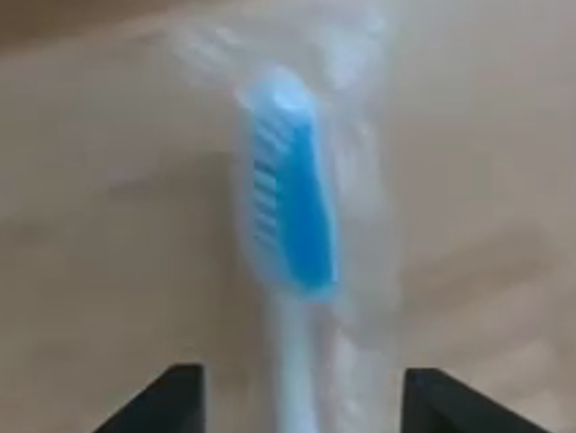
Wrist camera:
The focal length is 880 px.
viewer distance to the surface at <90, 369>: 13 centimetres
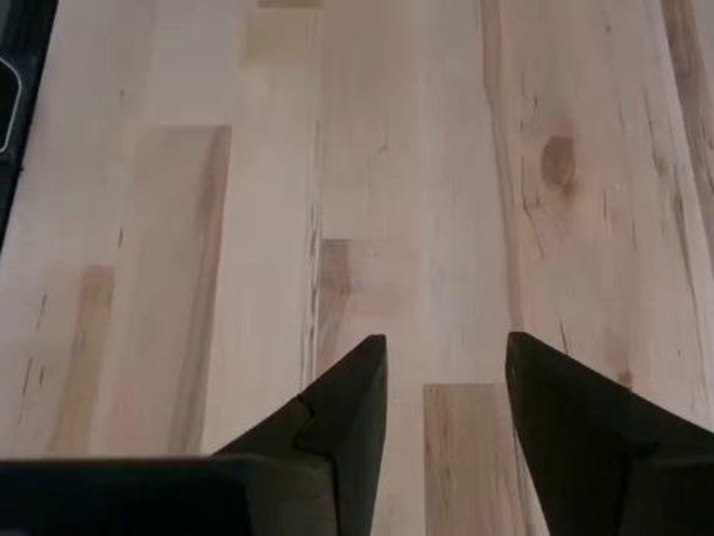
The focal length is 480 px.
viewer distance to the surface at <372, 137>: 23 centimetres
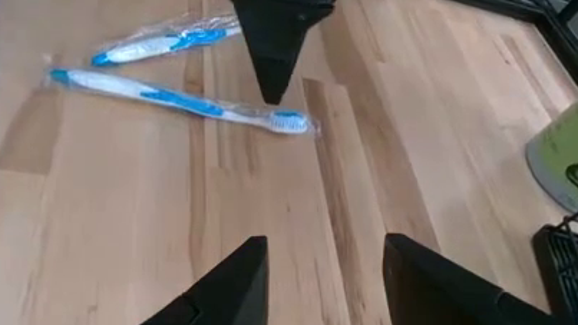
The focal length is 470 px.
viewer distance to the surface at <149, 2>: 41 centimetres
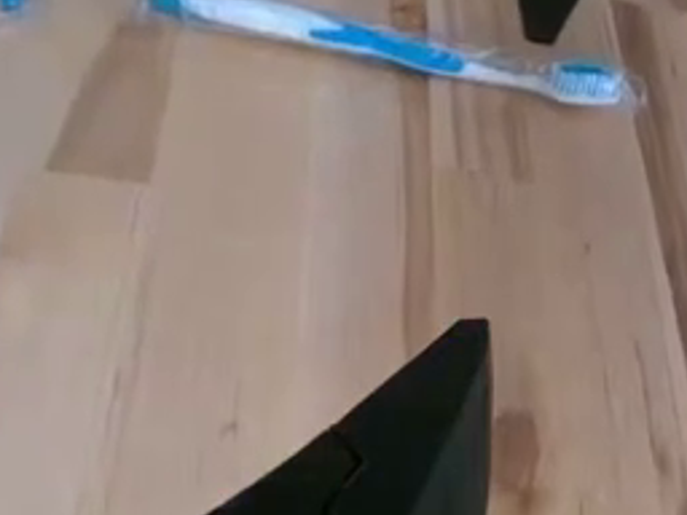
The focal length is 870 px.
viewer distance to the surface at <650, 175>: 33 centimetres
